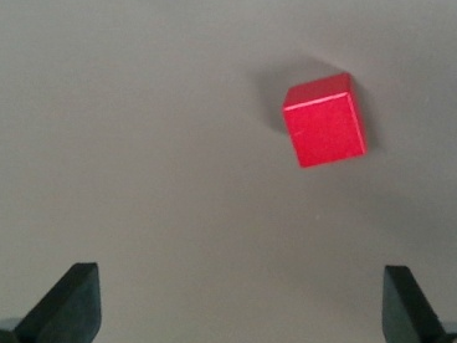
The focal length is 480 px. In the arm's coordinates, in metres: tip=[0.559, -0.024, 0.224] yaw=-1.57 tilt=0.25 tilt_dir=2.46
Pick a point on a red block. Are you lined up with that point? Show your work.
Red block: pixel (319, 108)
Going straight down, the gripper lands at: (297, 131)
Error right in the image ≈ 0.015 m
Error up in the image ≈ 0.017 m
Image right, in the arm's axes = (cos(yaw), sin(yaw)) = (cos(-1.57), sin(-1.57)) = (0.001, -1.000)
Image up, in the arm's axes = (-sin(yaw), cos(yaw)) = (1.000, 0.001)
Move = error right · image right + error up · image up = 0.015 · (0.001, -1.000) + 0.017 · (1.000, 0.001) = (0.017, -0.015) m
Goal = tip + move = (0.559, -0.024) + (0.017, -0.015) = (0.576, -0.039) m
Length of the move = √(0.017² + (-0.015)²) = 0.023 m
Lined up (within 0.02 m)? 0.023 ≥ 0.02, so no
